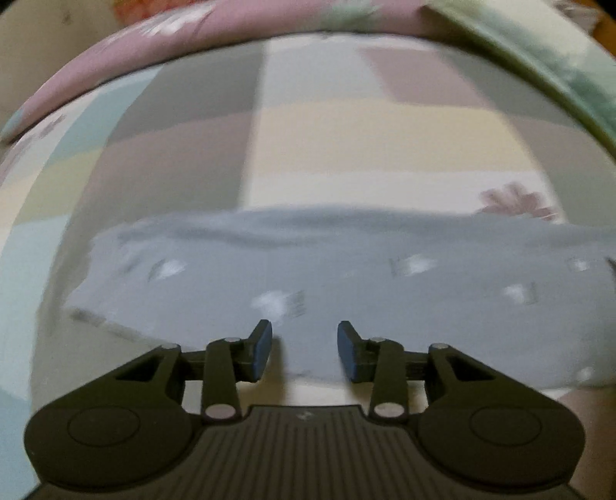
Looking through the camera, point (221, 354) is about 3.6 inches away.
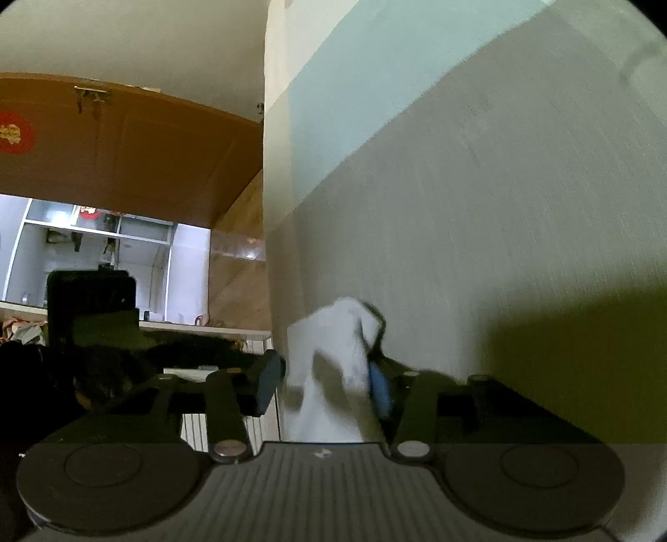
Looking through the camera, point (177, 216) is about 86.8 inches away.
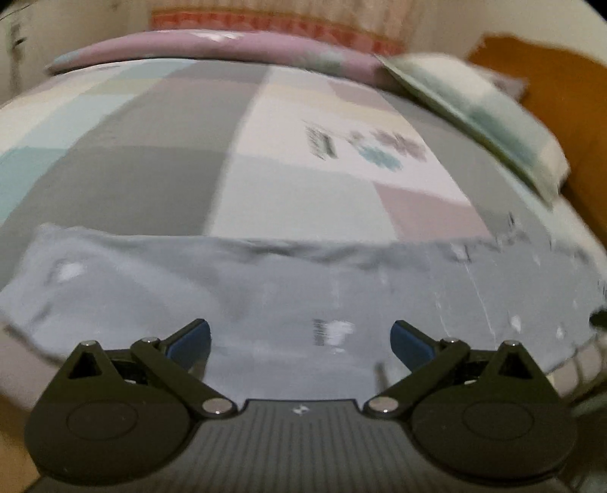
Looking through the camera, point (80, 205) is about 7.9 inches away.
